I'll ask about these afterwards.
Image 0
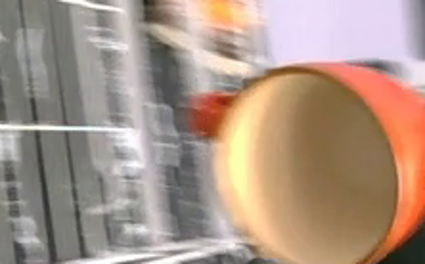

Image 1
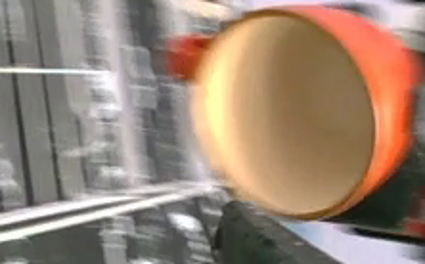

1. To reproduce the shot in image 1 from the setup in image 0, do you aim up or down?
down
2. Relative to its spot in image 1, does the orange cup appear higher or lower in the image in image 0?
lower
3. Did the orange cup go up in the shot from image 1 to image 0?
no
